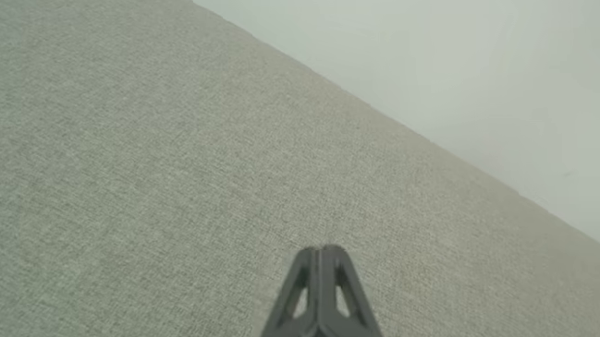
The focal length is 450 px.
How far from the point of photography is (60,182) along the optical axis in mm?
204

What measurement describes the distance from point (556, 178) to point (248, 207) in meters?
0.530

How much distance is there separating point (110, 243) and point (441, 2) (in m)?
0.500

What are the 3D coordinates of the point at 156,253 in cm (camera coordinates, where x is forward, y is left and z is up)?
(19.4, 6.2, -3.7)

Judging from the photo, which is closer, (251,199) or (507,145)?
(251,199)

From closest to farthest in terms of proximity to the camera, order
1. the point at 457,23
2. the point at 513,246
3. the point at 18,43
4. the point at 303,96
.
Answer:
the point at 18,43 < the point at 513,246 < the point at 303,96 < the point at 457,23

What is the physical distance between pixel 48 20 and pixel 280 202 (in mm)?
204

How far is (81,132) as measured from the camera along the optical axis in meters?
0.234

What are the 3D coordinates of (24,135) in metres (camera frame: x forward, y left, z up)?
(0.219, 0.130, 0.016)

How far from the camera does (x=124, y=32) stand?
0.343 m

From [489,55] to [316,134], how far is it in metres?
0.343

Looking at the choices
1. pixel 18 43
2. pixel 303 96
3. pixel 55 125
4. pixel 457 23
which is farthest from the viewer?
pixel 457 23

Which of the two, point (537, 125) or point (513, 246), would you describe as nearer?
point (513, 246)

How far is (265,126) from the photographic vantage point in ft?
1.021

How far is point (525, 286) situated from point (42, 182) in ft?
0.950

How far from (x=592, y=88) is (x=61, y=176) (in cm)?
59.2

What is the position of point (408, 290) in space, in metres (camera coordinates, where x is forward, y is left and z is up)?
(0.236, -0.060, -0.066)

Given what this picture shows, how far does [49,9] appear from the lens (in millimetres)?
330

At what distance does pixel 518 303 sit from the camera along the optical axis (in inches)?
10.56

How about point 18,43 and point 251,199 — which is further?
point 18,43

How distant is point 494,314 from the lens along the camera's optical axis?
25.0 centimetres

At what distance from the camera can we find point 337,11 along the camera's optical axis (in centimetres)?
59.1

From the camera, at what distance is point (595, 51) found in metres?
0.539
